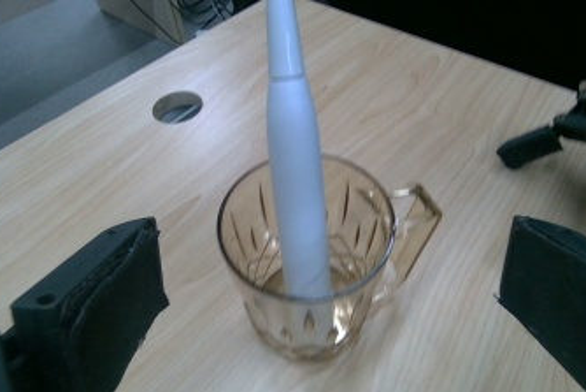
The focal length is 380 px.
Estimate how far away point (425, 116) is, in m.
0.350
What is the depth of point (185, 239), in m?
0.281
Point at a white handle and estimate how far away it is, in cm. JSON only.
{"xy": [295, 176], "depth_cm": 16.7}
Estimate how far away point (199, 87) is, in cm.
39.2
